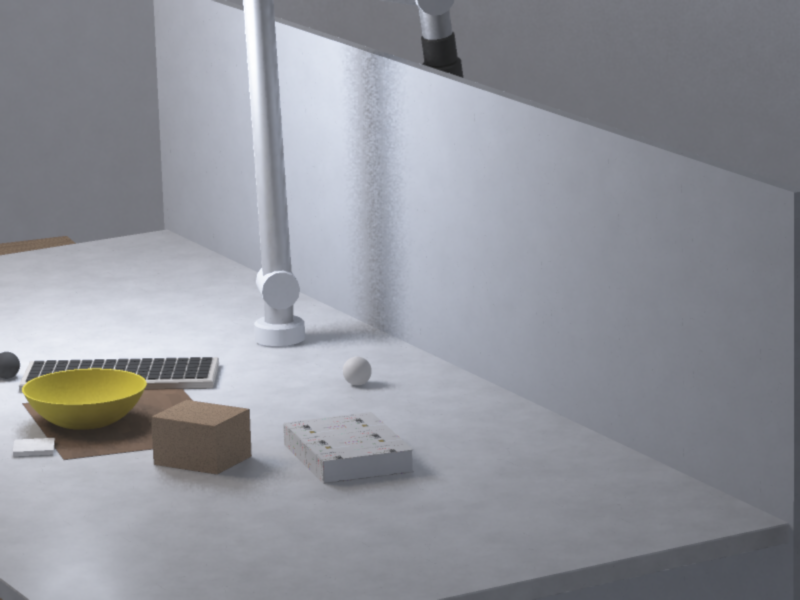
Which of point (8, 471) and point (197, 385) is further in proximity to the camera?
point (197, 385)

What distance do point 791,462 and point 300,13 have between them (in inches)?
124.00

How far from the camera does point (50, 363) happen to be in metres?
5.428

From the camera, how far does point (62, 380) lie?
17.181 feet

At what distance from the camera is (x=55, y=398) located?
5.218 meters

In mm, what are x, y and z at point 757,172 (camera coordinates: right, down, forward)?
(748, -267, 7200)

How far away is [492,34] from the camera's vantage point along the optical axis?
737.2 cm

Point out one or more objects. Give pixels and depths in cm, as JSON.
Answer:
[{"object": "ball", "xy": [357, 371], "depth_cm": 529.3}, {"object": "tile", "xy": [33, 447], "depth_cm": 503.2}]

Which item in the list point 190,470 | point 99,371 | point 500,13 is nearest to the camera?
point 190,470

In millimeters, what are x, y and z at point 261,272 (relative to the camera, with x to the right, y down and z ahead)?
(-223, -44, 5556)

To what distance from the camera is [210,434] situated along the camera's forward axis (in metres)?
4.898

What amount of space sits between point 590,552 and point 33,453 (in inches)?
36.35

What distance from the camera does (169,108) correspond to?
622.8cm

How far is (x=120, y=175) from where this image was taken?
25.738 ft

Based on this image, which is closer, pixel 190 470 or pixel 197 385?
pixel 190 470

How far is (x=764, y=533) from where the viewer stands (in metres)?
4.618

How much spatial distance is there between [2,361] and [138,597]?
3.412 ft

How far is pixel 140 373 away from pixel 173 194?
96.3 cm
